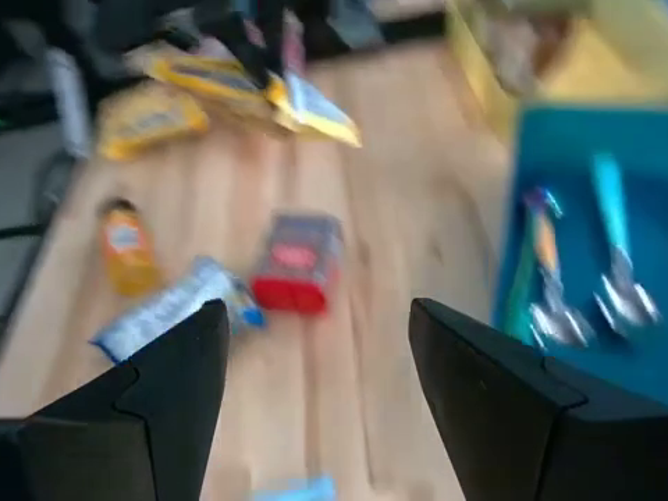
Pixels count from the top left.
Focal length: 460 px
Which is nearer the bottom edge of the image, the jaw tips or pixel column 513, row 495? pixel column 513, row 495
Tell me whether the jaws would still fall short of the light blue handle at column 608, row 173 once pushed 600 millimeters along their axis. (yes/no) no
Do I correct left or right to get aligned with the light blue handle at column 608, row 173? right
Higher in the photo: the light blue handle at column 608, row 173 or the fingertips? the light blue handle at column 608, row 173
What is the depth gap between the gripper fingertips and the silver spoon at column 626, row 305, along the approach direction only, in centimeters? 20.8 centimeters
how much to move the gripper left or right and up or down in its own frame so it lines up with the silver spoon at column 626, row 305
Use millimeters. right 246 millimeters, down 103 millimeters
